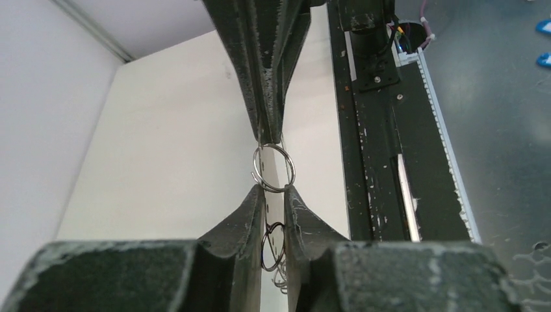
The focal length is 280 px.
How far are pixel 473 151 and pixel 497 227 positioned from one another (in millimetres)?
110

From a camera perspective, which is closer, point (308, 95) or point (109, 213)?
point (308, 95)

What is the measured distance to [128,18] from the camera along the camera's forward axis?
2.737 feet

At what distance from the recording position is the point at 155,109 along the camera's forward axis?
74.4 centimetres

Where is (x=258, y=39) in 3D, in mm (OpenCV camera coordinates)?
(-8, -49, 118)

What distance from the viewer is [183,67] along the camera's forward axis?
2.544ft

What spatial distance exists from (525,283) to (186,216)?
52.0cm

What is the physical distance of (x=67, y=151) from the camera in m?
0.74

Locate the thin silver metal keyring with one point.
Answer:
(256, 166)

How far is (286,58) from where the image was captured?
157mm

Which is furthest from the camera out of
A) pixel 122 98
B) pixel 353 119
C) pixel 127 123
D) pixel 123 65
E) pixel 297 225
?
pixel 123 65

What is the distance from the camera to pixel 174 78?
2.531 feet

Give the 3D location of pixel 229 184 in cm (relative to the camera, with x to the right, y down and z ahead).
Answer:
(-9.2, 5.4, 54.5)

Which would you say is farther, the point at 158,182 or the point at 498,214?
the point at 158,182

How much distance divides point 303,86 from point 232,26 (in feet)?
1.58

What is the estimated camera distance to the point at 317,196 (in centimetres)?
46.6

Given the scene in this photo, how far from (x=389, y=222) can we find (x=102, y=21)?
96.7cm

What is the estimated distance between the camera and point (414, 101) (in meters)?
0.47
